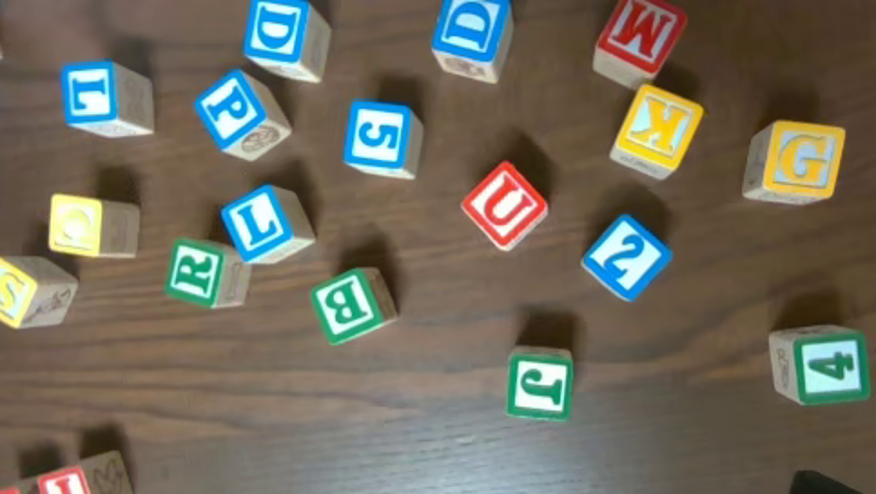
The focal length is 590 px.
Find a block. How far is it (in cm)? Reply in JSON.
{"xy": [795, 148], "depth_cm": 25.4}
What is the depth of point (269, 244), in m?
0.294
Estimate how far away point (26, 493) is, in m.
0.332
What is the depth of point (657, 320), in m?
0.299
